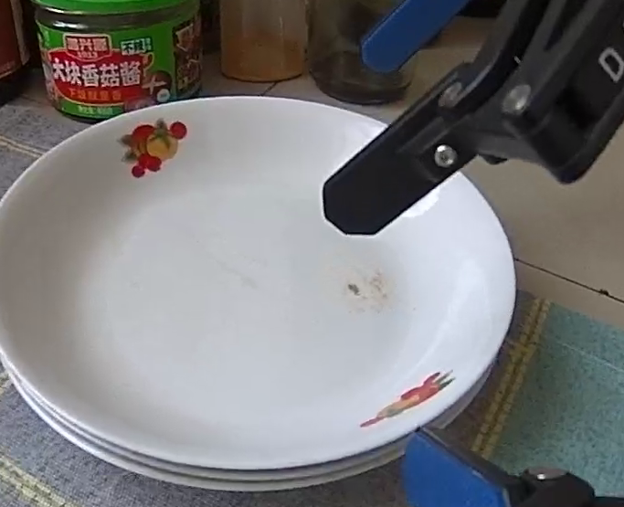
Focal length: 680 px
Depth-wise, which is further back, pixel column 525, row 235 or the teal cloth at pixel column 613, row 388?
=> pixel column 525, row 235
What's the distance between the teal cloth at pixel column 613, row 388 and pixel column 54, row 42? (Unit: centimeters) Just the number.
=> 32.6
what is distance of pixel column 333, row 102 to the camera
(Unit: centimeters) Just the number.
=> 40.9
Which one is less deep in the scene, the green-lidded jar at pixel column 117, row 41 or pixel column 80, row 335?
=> pixel column 80, row 335
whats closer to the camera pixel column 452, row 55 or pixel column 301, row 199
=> pixel column 301, row 199
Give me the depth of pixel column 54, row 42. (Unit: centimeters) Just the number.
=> 34.5
